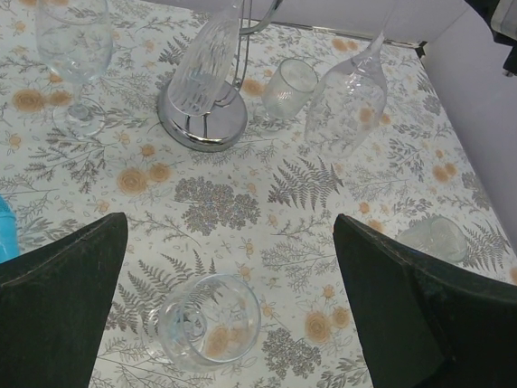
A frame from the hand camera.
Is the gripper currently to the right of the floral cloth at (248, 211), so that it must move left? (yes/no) no
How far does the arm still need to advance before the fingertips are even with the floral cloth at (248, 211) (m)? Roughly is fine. 0.22 metres
